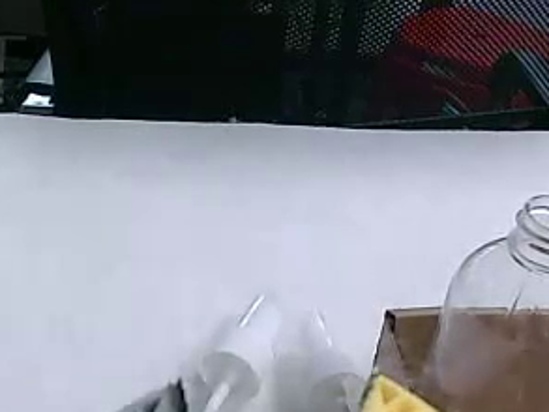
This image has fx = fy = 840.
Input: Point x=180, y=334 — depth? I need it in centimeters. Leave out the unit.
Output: 35.7
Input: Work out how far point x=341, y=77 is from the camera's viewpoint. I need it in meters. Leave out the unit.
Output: 0.689
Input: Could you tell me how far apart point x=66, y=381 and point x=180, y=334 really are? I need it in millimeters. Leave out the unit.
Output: 52
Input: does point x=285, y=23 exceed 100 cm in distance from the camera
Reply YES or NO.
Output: NO
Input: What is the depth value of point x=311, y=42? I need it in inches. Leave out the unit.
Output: 26.4
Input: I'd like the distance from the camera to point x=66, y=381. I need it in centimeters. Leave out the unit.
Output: 32.9
